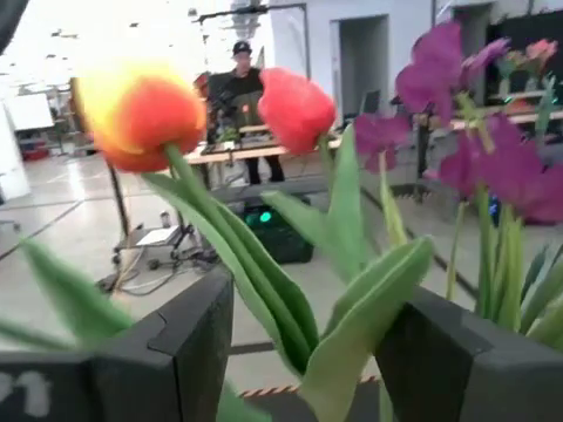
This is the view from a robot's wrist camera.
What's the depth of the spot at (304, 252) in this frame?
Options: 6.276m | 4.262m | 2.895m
2.895m
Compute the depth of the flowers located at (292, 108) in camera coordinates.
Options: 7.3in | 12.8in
7.3in
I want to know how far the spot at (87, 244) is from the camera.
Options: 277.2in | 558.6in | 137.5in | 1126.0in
137.5in
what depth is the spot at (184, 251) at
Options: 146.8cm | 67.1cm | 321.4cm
321.4cm
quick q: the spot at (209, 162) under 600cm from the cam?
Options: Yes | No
Yes
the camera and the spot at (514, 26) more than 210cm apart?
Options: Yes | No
Yes
